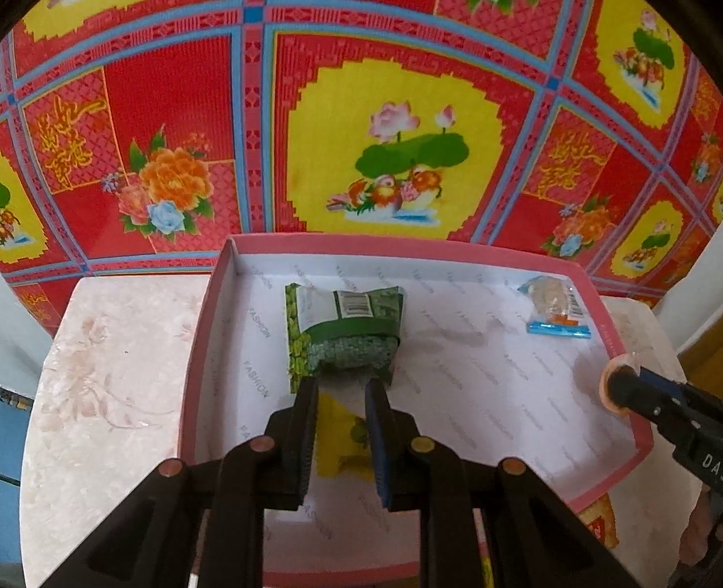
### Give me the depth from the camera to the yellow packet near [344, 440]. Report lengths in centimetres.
Maybe 11 cm.

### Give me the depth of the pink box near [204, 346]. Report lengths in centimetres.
Maybe 13 cm.

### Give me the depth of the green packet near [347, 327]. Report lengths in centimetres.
Maybe 14 cm.

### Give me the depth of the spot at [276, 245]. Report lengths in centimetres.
Maybe 17 cm.

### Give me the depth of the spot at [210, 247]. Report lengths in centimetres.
Maybe 17 cm.

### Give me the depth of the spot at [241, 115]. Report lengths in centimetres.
Maybe 11 cm.

